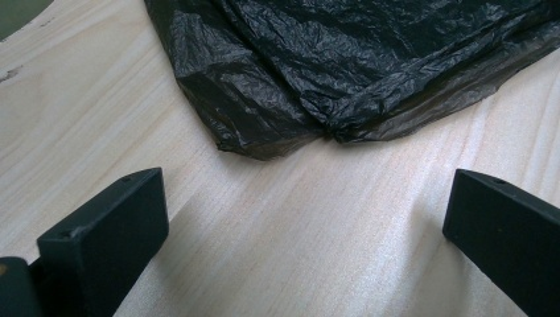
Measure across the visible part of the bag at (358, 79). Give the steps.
Actual size ≈ 13.3 cm
Edges: (176, 79), (507, 79)
Size in the image = 507 − 176 = 331 px
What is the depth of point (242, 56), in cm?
10.6
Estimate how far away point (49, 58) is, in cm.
13.2
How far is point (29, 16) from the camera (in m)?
0.143
